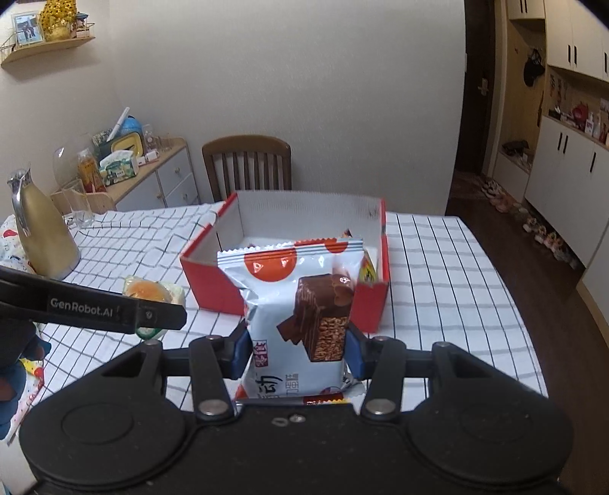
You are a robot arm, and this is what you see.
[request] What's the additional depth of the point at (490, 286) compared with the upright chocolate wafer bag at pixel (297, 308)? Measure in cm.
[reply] 30.5 cm
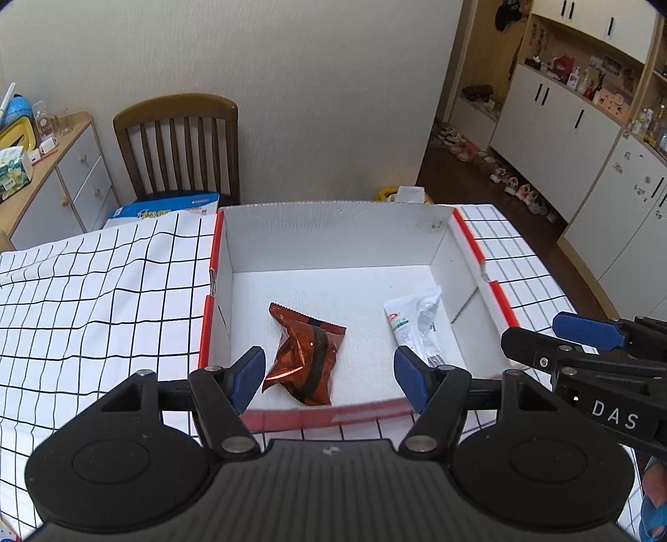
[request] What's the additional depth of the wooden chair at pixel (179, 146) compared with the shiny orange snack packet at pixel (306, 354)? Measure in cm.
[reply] 62.2 cm
